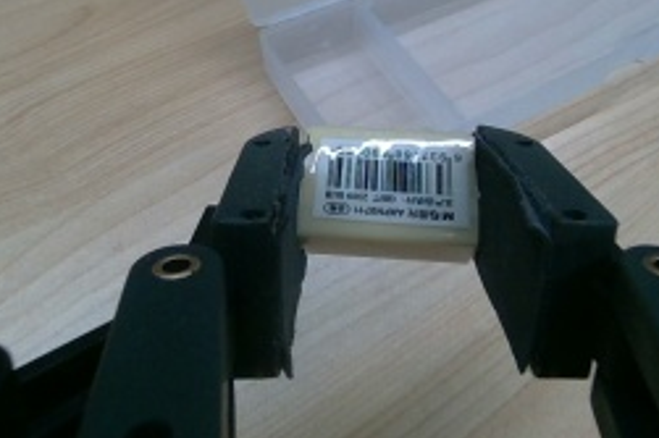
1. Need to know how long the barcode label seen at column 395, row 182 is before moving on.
2.5 cm
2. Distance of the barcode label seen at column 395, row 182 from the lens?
9.2 cm
